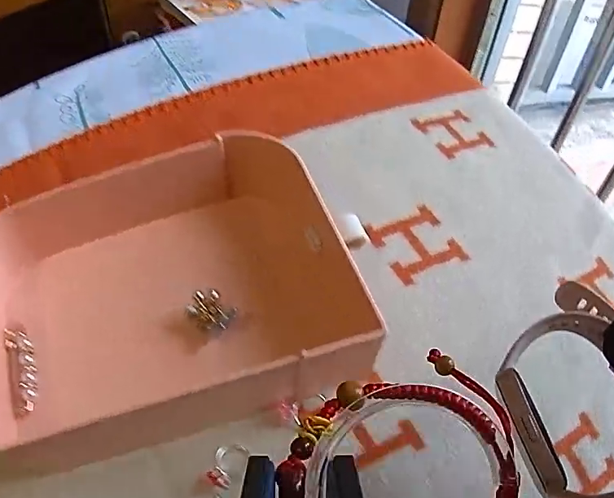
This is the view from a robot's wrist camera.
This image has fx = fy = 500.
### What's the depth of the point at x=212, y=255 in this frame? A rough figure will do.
approximately 266 mm

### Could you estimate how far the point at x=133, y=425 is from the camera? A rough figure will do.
approximately 182 mm

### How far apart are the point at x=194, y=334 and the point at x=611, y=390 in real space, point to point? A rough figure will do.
approximately 226 mm

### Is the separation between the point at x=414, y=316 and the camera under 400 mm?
yes

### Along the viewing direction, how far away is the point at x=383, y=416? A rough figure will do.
approximately 219 mm

